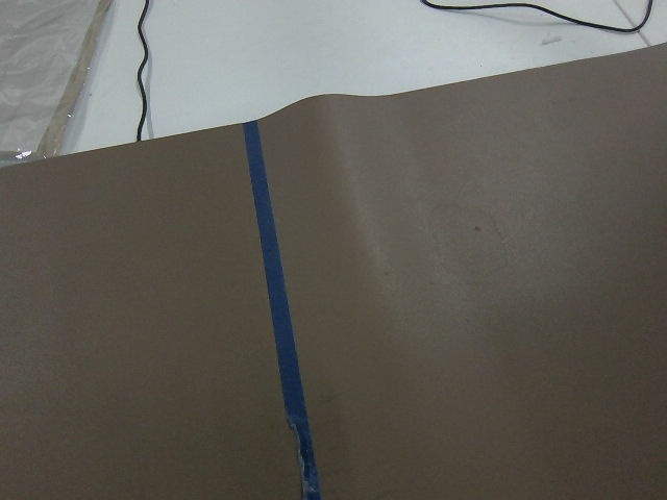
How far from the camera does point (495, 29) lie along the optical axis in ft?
1.714

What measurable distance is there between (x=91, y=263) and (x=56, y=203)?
2.16 inches

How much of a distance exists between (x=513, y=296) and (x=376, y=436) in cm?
10.5

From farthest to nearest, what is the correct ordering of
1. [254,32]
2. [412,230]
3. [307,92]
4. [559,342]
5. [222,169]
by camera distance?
[254,32] > [307,92] > [222,169] > [412,230] > [559,342]

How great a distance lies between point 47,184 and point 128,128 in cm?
18.0

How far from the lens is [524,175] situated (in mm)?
302

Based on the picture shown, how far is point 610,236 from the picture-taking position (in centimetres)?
27.9

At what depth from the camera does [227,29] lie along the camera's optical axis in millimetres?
543

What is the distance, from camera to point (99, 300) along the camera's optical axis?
276 mm

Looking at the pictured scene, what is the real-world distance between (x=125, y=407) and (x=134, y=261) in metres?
0.085

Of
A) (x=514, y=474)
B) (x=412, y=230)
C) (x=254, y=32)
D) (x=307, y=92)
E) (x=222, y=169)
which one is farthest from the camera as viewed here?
(x=254, y=32)

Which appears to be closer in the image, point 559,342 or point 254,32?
point 559,342

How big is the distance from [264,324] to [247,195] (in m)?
0.088

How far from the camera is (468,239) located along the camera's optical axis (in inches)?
11.12

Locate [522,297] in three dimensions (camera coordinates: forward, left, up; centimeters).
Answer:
(26.4, -10.3, -2.4)

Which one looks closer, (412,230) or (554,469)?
(554,469)

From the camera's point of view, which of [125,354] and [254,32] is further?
[254,32]

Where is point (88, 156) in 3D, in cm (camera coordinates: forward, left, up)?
(32.7, 16.6, 6.5)

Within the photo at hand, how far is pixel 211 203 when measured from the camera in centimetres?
30.4

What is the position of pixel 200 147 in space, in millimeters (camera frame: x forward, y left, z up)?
(326, 90, 71)

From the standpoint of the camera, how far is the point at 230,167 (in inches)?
12.46

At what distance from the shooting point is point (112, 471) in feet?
0.761

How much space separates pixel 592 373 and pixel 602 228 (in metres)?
0.088
